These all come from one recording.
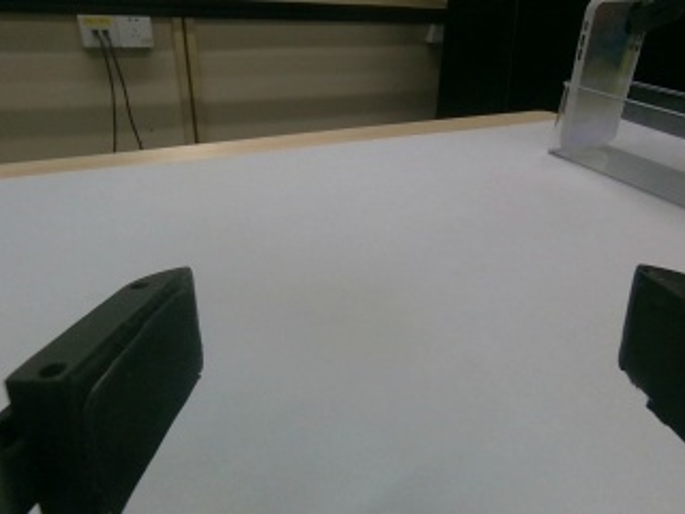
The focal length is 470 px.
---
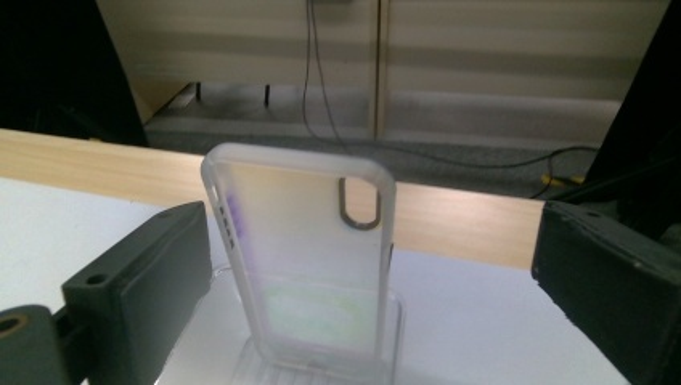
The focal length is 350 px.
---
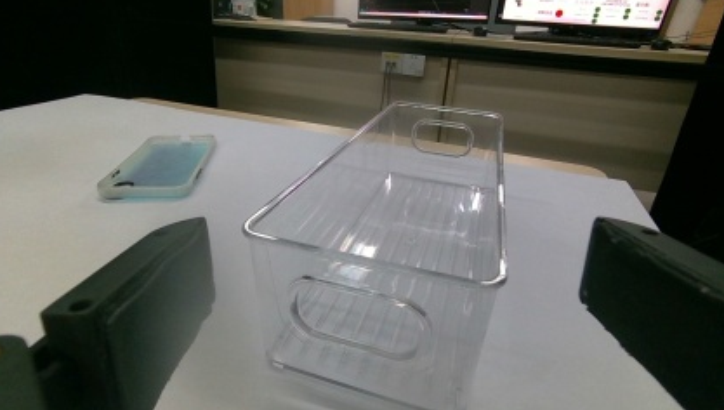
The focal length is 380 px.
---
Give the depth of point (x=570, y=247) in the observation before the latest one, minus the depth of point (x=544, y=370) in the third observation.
-0.102 meters.
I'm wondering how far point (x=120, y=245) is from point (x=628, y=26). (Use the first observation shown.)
About 0.488 meters.
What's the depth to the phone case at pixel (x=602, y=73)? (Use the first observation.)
About 0.451 meters.
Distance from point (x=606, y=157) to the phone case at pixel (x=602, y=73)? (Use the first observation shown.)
About 0.091 meters.
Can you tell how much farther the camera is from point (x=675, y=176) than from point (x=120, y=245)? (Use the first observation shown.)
About 0.093 meters.
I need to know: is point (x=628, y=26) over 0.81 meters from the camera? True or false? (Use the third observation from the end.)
False.
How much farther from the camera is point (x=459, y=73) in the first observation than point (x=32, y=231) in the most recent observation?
1.155 meters.
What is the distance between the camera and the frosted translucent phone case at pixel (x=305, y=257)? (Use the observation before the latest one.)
About 0.159 meters.
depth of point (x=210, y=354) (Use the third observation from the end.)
About 0.217 meters.
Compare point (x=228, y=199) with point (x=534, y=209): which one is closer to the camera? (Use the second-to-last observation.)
Point (x=228, y=199).
